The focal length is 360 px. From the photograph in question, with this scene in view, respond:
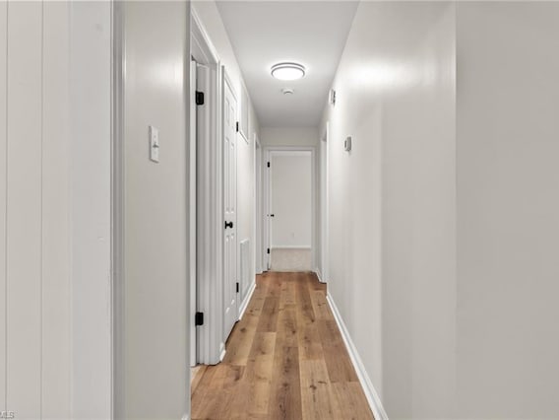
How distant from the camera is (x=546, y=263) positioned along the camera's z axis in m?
0.96

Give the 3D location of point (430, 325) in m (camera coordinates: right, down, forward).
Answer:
(0.48, 0.37, 1.14)

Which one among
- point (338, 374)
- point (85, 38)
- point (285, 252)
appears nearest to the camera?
point (85, 38)

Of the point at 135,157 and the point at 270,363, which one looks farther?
the point at 270,363

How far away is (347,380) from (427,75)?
1743mm

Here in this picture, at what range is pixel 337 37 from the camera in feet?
9.24

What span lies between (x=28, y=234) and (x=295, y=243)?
859 cm

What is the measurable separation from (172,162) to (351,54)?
1733 mm

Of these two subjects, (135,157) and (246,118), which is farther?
(246,118)

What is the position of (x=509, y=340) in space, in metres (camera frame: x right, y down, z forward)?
(0.61, 0.35, 0.96)

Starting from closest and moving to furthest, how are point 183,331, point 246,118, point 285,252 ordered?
point 183,331 < point 246,118 < point 285,252

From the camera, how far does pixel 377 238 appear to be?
1.83 m

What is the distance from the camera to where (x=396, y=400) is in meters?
1.49

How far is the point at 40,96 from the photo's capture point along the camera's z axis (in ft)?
2.84

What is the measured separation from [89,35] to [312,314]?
3.10m

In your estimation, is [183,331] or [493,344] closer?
[493,344]

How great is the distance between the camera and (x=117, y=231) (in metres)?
0.98

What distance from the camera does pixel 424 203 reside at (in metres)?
1.17

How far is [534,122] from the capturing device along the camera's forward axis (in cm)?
95

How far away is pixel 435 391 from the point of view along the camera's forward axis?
110 centimetres

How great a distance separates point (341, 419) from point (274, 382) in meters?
0.51

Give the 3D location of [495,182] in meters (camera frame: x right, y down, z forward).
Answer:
(0.57, -0.07, 0.95)

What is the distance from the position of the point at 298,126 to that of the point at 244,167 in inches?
84.9
